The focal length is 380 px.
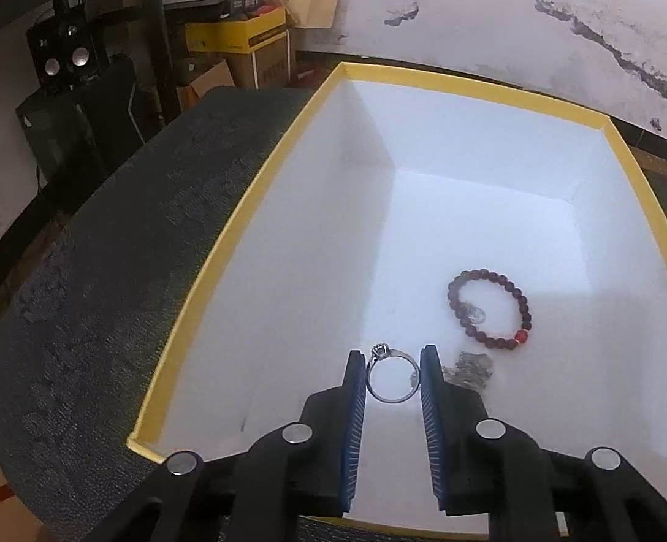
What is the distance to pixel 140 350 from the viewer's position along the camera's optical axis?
241 mm

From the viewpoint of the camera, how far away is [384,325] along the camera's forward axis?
24.9 cm

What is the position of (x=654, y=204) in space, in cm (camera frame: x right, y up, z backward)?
(20.2, 4.3, -17.2)

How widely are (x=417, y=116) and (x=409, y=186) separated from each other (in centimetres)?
6.6

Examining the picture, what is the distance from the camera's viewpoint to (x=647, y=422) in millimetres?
145

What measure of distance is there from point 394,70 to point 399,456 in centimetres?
28.1

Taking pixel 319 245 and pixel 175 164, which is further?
pixel 175 164

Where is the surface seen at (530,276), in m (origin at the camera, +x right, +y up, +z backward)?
(0.154, -0.004, -0.267)

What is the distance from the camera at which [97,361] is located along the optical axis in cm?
23.5

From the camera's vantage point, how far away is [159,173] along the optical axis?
37.1 centimetres

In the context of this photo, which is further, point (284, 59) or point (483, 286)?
point (284, 59)

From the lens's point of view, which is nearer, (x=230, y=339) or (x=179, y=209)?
(x=230, y=339)

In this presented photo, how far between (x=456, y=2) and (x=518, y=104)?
1.30 m

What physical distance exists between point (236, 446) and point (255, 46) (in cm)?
120.9

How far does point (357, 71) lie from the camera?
0.28m

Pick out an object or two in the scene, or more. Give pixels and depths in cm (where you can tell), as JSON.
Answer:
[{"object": "silver chain", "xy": [470, 365]}, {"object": "silver ring", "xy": [392, 377]}, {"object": "dark patterned table", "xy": [99, 272], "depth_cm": 28.8}, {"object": "dark red bead bracelet", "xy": [488, 308]}]

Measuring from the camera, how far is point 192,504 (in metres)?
0.06

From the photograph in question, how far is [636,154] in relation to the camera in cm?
120.1
